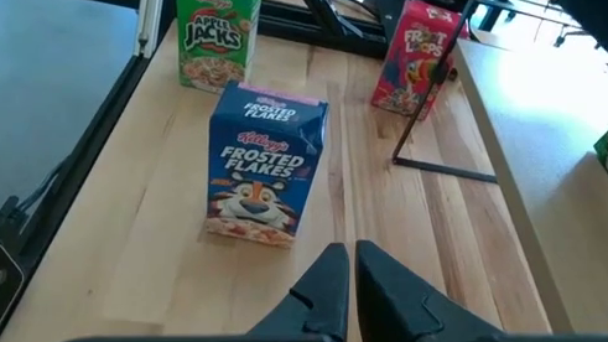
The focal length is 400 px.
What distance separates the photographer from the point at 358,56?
1.948ft

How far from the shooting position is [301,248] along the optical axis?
0.339 meters

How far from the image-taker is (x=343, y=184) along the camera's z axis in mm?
403

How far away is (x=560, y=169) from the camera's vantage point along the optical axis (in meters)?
0.236

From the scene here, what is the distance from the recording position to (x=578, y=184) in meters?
0.230

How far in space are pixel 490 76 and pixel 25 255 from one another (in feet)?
1.192

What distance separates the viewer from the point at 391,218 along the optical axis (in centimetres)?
38.1

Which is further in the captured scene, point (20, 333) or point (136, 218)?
point (136, 218)

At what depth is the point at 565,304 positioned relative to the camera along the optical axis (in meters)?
0.168

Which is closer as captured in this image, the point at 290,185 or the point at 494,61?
the point at 290,185

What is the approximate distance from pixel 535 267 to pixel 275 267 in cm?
19.2

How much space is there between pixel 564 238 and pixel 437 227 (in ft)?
0.622

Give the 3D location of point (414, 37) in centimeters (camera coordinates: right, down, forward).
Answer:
(12.1, -14.5, 44.1)

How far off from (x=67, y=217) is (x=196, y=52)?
208mm

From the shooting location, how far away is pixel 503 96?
0.929 ft

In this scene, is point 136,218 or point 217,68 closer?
point 136,218

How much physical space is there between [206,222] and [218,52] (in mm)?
193

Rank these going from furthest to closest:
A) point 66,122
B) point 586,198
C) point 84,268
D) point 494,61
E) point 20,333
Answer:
point 66,122 → point 494,61 → point 84,268 → point 20,333 → point 586,198

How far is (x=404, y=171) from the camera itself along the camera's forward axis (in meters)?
0.433

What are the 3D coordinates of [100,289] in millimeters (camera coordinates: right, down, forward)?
(-143, 83, 283)

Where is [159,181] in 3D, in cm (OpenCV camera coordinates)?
(-12.8, 1.0, 36.0)

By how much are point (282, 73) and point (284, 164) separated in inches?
11.06

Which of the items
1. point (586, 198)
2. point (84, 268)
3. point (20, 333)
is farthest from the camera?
point (84, 268)
